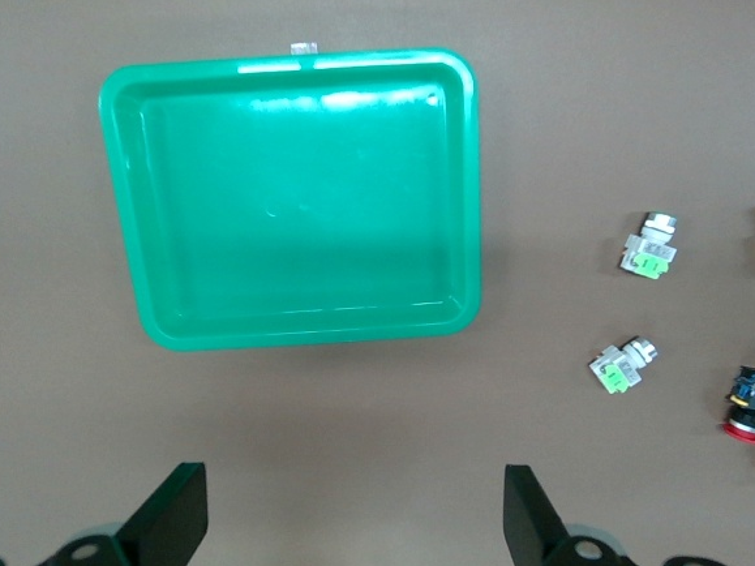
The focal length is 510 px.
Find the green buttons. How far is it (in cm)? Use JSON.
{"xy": [622, 364], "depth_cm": 52.1}
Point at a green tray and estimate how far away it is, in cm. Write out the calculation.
Pixel: (475, 201)
Edges: (118, 210), (480, 188)
Span in the image = √((480 − 118)² + (210 − 188)²) = 363 px
Actual span ≈ 33.4 cm
Depth = focal length × actual span / span in the image = 510 × 33.4 / 363 = 46.9 cm
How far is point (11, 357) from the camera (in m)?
0.527
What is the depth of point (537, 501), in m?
0.126
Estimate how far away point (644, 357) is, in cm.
52.4
